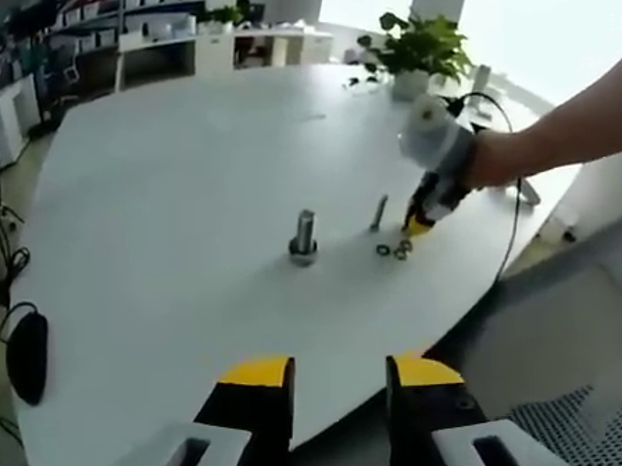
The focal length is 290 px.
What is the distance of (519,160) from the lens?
24.3 cm

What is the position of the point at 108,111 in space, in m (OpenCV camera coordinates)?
(-0.644, -0.371, 0.706)

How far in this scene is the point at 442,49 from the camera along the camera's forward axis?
0.780m

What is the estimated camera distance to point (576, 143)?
198 millimetres

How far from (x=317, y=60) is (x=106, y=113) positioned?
2833 mm

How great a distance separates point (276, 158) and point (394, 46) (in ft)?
2.264

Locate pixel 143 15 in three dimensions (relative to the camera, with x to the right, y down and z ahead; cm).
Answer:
(-282.3, -345.7, 320.9)

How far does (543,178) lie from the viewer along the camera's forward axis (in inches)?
25.87

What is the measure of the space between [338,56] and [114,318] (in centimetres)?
434.8

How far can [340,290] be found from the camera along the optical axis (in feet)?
1.089

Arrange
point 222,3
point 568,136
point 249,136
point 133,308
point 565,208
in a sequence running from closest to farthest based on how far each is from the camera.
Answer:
point 568,136, point 133,308, point 249,136, point 565,208, point 222,3

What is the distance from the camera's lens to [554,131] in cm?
21.0

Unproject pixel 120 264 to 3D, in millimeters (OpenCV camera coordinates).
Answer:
(-247, 41, 321)

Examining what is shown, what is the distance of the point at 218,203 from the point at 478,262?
0.395 m

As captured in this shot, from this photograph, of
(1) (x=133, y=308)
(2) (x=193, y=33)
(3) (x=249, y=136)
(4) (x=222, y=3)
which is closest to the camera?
(1) (x=133, y=308)

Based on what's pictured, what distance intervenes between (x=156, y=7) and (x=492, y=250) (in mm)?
5426

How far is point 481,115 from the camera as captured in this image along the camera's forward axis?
990mm

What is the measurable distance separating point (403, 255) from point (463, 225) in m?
0.151

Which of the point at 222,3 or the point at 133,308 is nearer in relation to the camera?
the point at 133,308

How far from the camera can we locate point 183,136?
1.899ft

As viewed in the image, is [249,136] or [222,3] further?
[222,3]

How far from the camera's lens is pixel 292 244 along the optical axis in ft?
1.148

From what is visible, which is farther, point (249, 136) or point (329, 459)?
point (249, 136)
